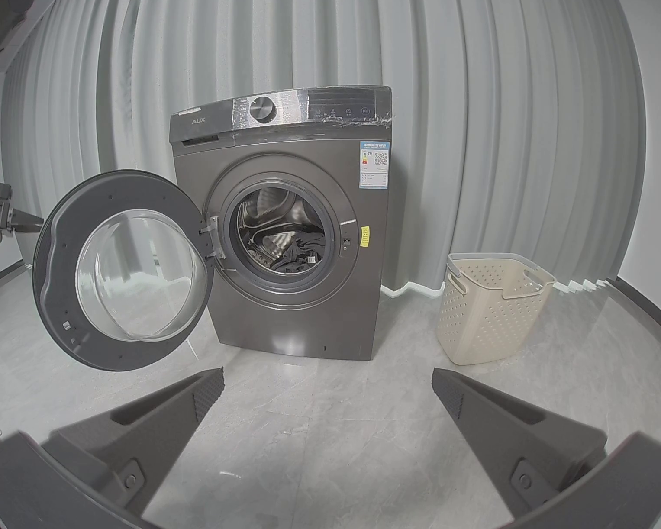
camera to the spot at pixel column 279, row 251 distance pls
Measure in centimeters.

About 80.2 centimeters.

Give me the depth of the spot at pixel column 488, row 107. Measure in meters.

About 0.770 meters.

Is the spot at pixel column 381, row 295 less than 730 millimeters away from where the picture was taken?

No.

